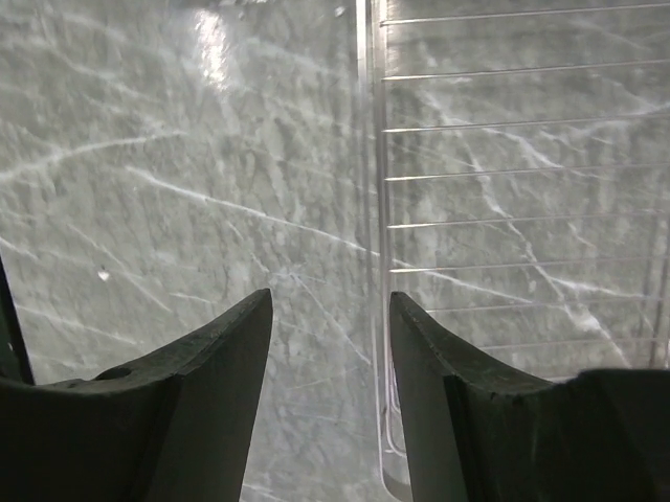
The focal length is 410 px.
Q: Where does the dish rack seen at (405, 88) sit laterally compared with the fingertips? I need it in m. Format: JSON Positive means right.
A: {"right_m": 0.04}
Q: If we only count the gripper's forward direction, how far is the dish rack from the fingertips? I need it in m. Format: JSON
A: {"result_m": 0.17}
